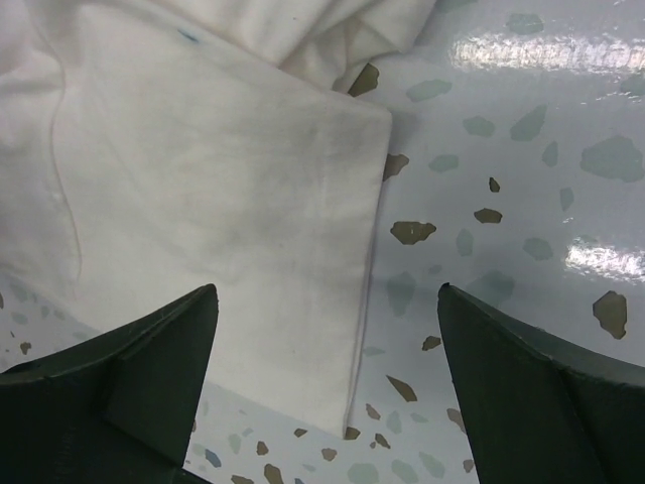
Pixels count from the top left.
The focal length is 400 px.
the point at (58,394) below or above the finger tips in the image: below
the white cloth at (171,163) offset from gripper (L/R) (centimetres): 8.4 left
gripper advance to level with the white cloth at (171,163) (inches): 3.5
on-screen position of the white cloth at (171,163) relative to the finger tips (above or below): above
